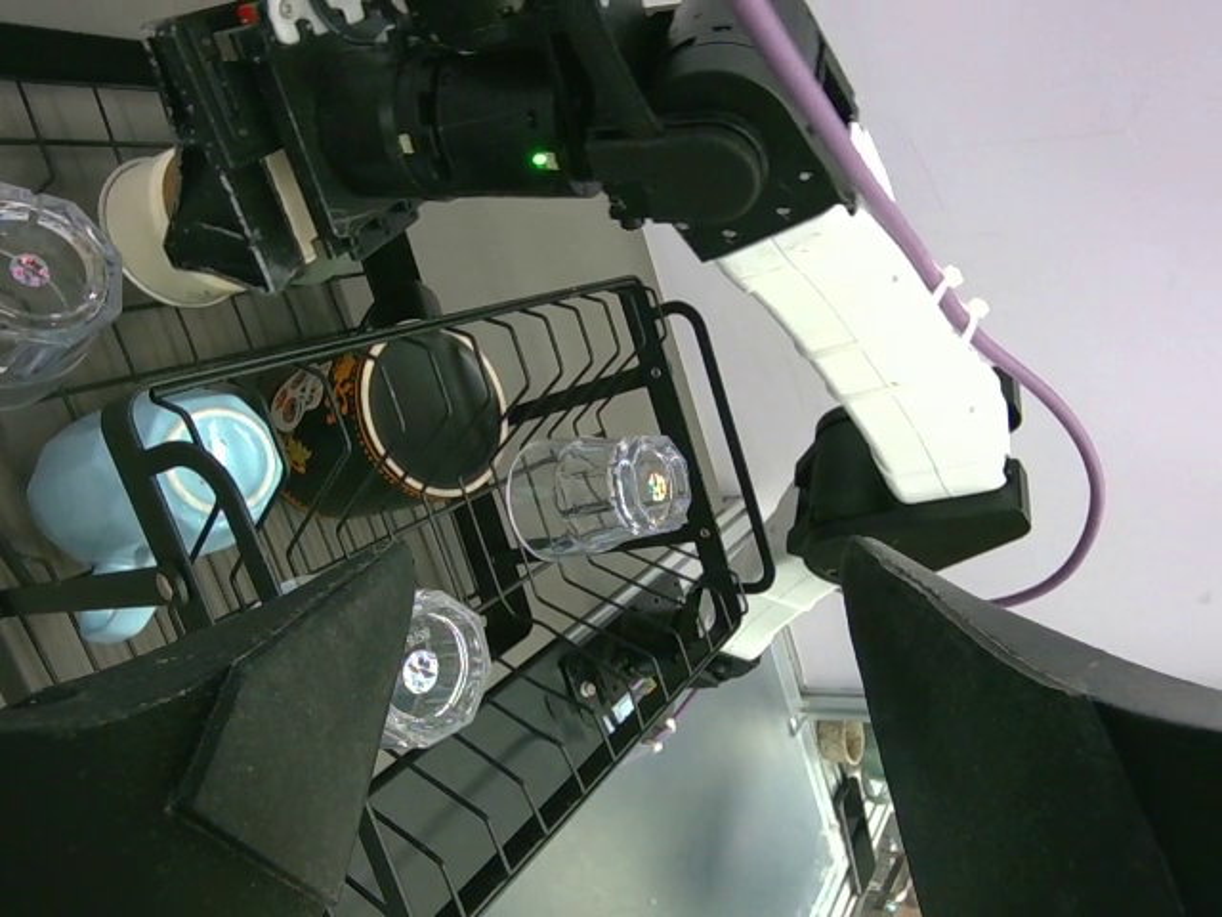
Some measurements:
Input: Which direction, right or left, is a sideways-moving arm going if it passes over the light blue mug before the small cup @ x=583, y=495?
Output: right
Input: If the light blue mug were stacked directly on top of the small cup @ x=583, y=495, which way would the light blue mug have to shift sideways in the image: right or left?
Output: right
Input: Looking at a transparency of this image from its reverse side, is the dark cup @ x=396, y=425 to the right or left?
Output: right
